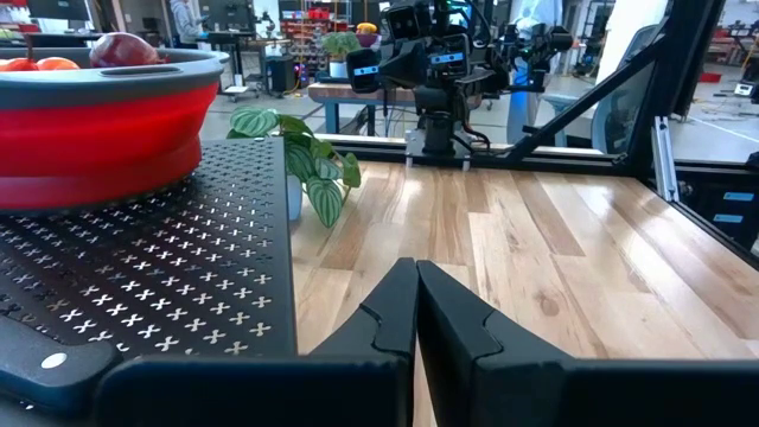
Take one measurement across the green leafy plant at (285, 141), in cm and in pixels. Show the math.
True span ≈ 19.0 cm
Opposite edges: (247, 107), (347, 197)
Span in pixels = √((347 - 247)² + (197 - 107)²) = 135 px
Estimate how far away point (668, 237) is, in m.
0.472
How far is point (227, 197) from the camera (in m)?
0.236
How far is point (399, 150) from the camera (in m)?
0.799
